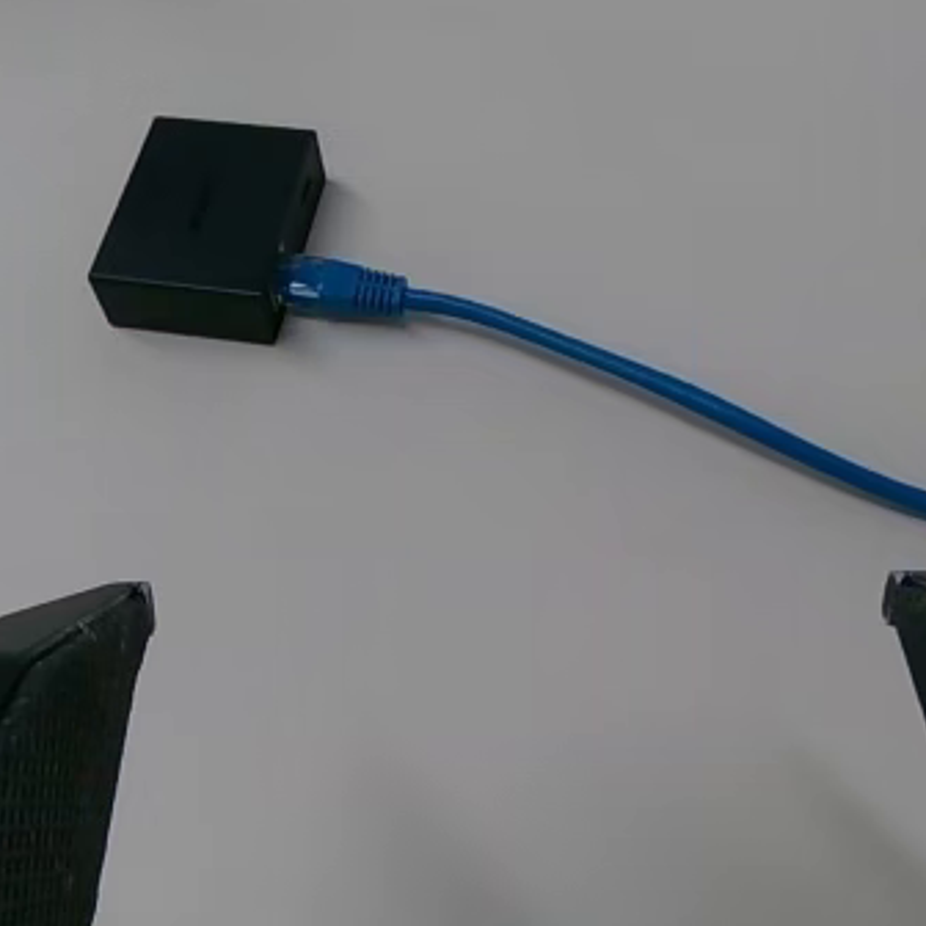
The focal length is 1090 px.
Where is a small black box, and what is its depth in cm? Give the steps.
Location: (221, 197)
Endpoints: (114, 216), (306, 239)
Apparent size = sqrt((306 - 114)^2 + (239 - 216)^2) = 193 px
True size: about 4.5 cm
Depth = focal length * true size / apparent size = 1090 * 4.5 / 193 = 25.4 cm
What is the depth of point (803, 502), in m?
0.224
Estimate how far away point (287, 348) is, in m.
0.255
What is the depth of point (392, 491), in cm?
23.4
